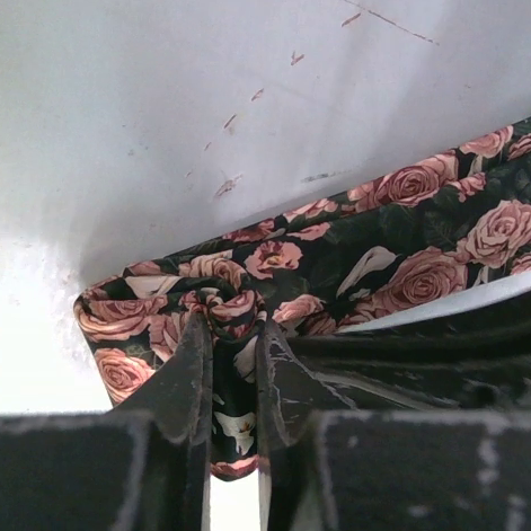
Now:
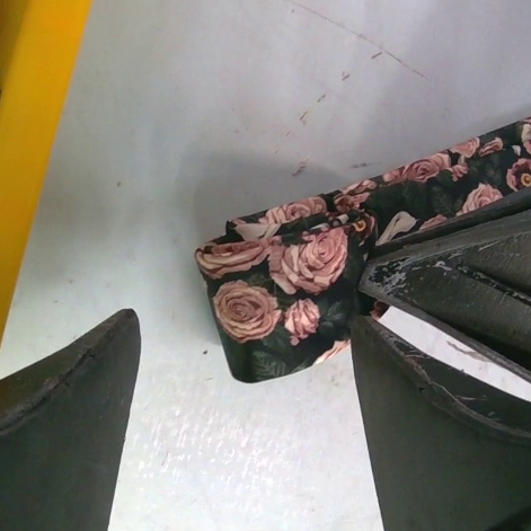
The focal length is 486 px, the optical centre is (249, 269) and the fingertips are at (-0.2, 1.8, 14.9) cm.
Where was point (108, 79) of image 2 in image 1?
out of view
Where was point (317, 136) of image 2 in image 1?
[251, 146]
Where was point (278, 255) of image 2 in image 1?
[159, 325]
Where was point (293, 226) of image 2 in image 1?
[194, 283]
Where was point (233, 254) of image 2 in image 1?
[111, 321]
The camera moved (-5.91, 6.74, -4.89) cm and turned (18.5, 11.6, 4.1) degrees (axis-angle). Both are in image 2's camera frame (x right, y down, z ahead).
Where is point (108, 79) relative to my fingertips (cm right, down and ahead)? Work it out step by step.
In image 1: out of view, so can't triangulate
Depth ~ 16.2 cm
Right of the camera = (x - centre x) * depth / focal length = (108 - 249) * 16.2 / 486 = -4.7 cm
Down from the camera = (y - centre y) * depth / focal length = (79 - 269) * 16.2 / 486 = -6.3 cm
From the fingertips = (right, down, depth) - fingertips = (-4.7, -6.3, 16.2) - (-0.2, 1.8, 14.9) = (-4.5, -8.1, 1.3) cm
Between the fingers? no
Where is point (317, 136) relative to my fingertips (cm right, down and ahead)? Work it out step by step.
In image 1: (251, 146)
Lens distortion: small
With the camera's turn undone = (251, 146) rotated by (-18.5, -11.6, -4.1) degrees = (149, 309)
Parallax in y = 309 - 136 = 173 px
Pixels from centre = 309 - 269 = 40 px
Depth = (focal length * move down - pixels from centre * move ahead) / parallax = (486 * 6.74 - 40 * (-4.89)) / 173 = (3275.64 - (-195.6)) / 173 = 3471.24 / 173 = 20.1 cm
Right of the camera = (x - centre x) * depth / focal length = (317 - 249) * 20.1 / 486 = 2.8 cm
Down from the camera = (y - centre y) * depth / focal length = (136 - 269) * 20.1 / 486 = -5.5 cm
From the fingertips = (right, down, depth) - fingertips = (2.8, -5.5, 20.1) - (-0.2, 1.8, 14.9) = (3.0, -7.3, 5.2) cm
Between the fingers? no
